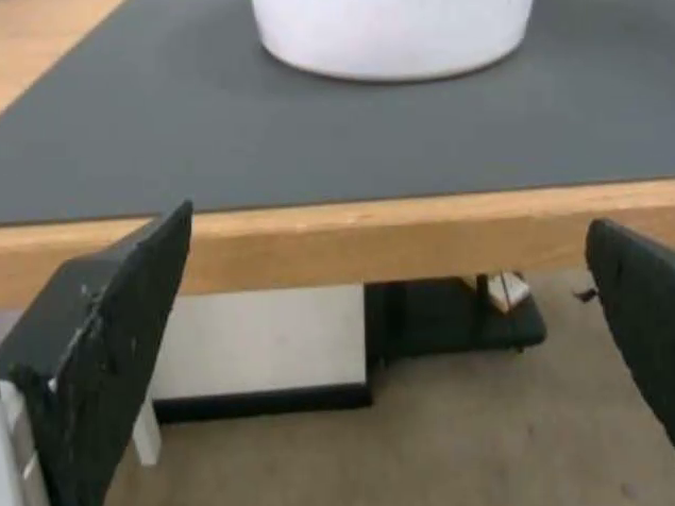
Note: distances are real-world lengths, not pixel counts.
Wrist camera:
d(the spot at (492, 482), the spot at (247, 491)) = 493 mm
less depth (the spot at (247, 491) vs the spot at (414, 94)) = The spot at (414, 94)
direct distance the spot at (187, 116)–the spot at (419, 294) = 1144 mm
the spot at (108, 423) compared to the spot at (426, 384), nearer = The spot at (108, 423)
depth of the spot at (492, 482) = 1031 mm
